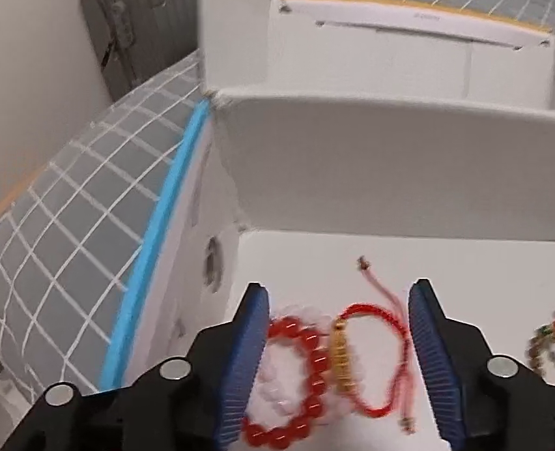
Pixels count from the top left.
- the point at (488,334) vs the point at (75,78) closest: the point at (488,334)
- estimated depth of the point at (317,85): 416 mm
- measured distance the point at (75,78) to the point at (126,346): 772 mm
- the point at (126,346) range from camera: 134 mm
